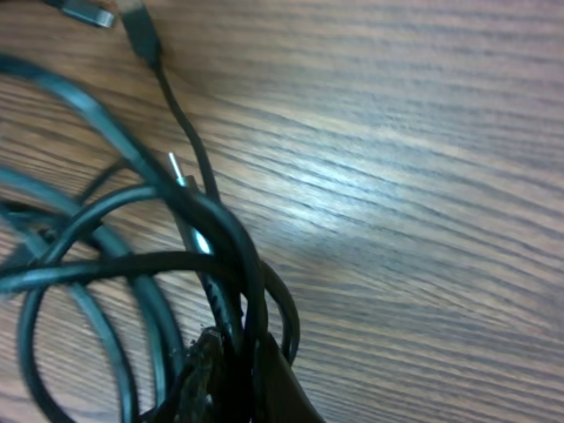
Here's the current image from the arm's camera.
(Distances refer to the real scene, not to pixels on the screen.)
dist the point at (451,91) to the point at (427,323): 10.4 cm
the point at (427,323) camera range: 16.9 cm
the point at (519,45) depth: 17.8 cm
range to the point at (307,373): 17.1 cm
